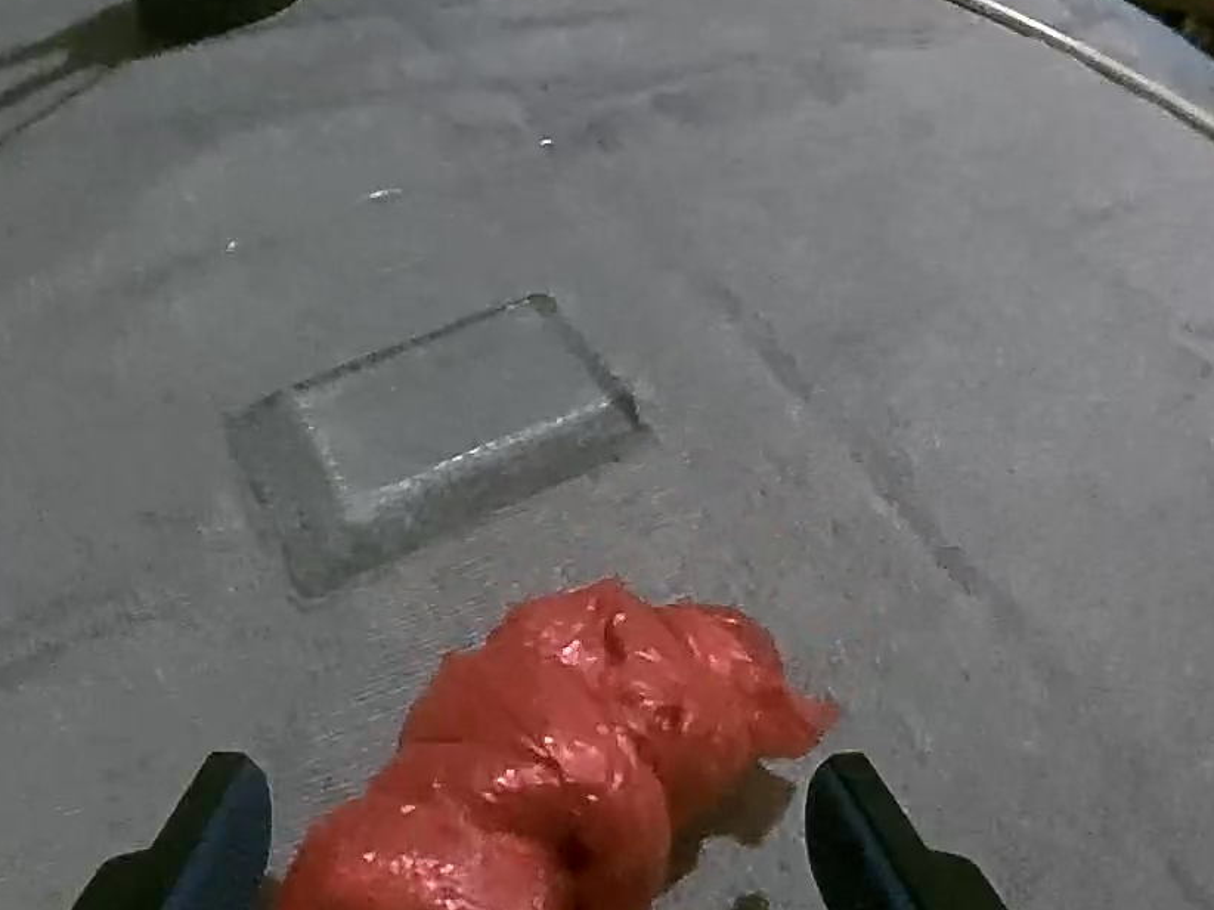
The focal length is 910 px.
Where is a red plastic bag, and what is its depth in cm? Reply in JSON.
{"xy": [479, 894], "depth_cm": 10.5}
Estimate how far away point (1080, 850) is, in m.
0.147
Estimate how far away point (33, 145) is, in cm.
27.0
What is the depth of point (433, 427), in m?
0.200
